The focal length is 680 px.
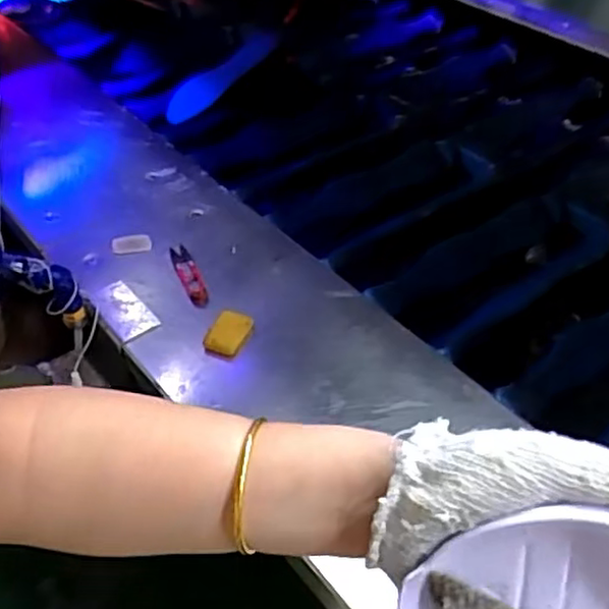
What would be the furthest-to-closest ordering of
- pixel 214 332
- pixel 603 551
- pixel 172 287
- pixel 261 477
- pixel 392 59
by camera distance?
pixel 392 59
pixel 172 287
pixel 214 332
pixel 261 477
pixel 603 551

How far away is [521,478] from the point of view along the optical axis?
0.879 feet

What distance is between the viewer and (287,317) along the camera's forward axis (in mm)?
724

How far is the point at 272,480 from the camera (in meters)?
0.296

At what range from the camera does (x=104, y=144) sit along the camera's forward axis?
0.967 meters

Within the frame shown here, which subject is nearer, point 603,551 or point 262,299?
point 603,551

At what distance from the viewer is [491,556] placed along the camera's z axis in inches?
10.84

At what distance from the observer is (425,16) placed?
1476 mm

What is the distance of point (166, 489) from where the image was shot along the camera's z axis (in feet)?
0.987

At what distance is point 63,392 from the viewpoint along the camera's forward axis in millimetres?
333

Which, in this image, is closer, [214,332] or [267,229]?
[214,332]

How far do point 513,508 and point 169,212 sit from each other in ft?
2.107

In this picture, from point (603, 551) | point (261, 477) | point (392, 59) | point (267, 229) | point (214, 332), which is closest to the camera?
point (603, 551)

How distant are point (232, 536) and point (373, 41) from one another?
131.3 centimetres

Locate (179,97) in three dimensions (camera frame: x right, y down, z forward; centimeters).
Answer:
(-20.2, -33.4, 110.5)

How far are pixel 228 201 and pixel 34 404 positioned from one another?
0.584m

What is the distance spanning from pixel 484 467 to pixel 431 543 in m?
0.039

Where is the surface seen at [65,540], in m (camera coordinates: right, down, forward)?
(-0.116, 0.114, 0.327)

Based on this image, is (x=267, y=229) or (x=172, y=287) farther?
(x=267, y=229)

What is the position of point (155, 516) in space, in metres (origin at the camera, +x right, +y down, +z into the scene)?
(-0.067, 0.096, 0.306)

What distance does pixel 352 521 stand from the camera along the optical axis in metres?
0.293

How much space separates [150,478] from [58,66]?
991mm
